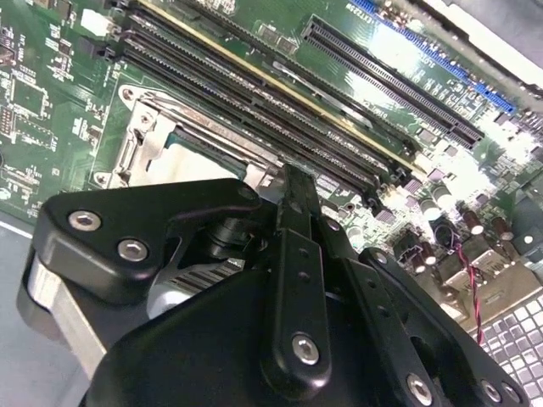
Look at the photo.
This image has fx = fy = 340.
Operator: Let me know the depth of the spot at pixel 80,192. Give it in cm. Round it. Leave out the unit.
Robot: 8
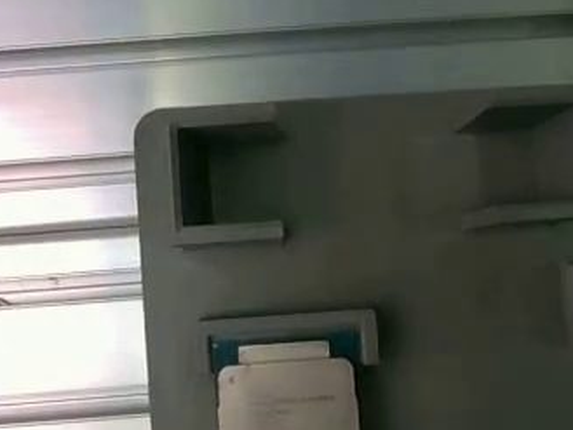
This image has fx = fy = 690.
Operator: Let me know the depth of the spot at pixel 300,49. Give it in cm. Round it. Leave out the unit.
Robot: 24
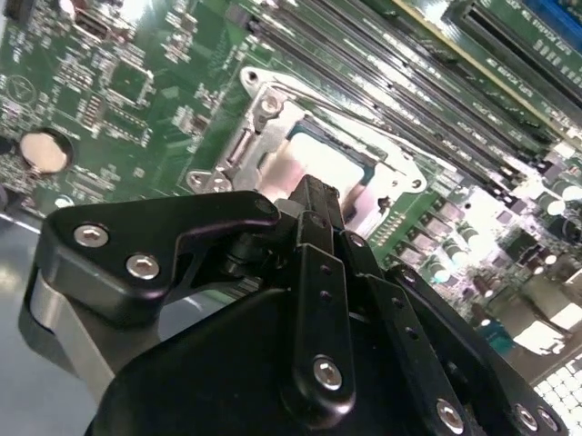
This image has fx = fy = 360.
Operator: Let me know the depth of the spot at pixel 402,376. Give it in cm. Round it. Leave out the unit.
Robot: 7
